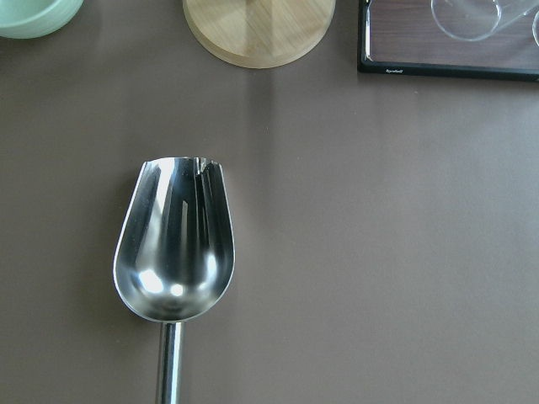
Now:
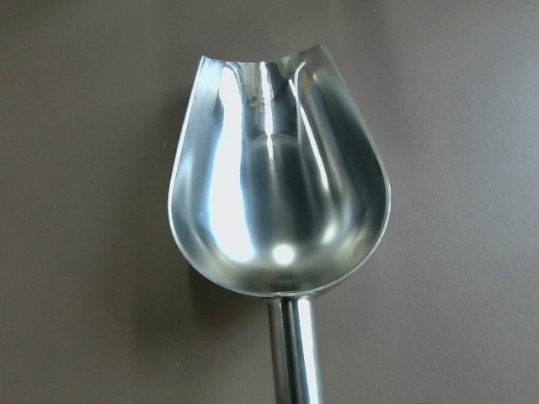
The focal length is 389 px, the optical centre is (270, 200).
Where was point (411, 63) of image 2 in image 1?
[283, 170]
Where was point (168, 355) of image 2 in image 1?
[112, 335]
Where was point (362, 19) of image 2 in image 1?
[258, 134]
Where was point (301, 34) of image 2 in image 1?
[217, 139]
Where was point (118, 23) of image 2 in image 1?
[96, 115]
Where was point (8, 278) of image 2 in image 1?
[22, 281]
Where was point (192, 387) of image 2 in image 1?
[124, 353]
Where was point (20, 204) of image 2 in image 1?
[29, 236]
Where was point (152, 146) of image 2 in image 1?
[113, 207]
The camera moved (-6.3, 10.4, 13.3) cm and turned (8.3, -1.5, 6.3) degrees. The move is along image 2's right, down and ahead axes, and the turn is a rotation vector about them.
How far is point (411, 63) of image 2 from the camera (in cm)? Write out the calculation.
Match in image 1: (283, 170)
Lens distortion: small
With the camera's turn undone = (283, 170) rotated by (-8.3, 1.5, -6.3) degrees = (293, 225)
Shift in y = 225 - 63 = 162 px
Pixels from centre = 225 - 200 = 25 px
Depth = (focal length * move down - pixels from centre * move ahead) / shift = (389 * 10.4 - 25 * 13.3) / 162 = (4045.6 - 332.5) / 162 = 3713.1 / 162 = 22.9 cm
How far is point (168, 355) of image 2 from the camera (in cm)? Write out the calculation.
Match in image 1: (112, 335)
Lens distortion: small
With the camera's turn undone = (112, 335) rotated by (-8.3, 1.5, -6.3) degrees = (133, 418)
Shift in y = 418 - 355 = 63 px
Pixels from centre = 418 - 200 = 218 px
Depth = (focal length * move down - pixels from centre * move ahead) / shift = (389 * 10.4 - 218 * 13.3) / 63 = (4045.6 - 2899.4) / 63 = 1146.2 / 63 = 18.2 cm
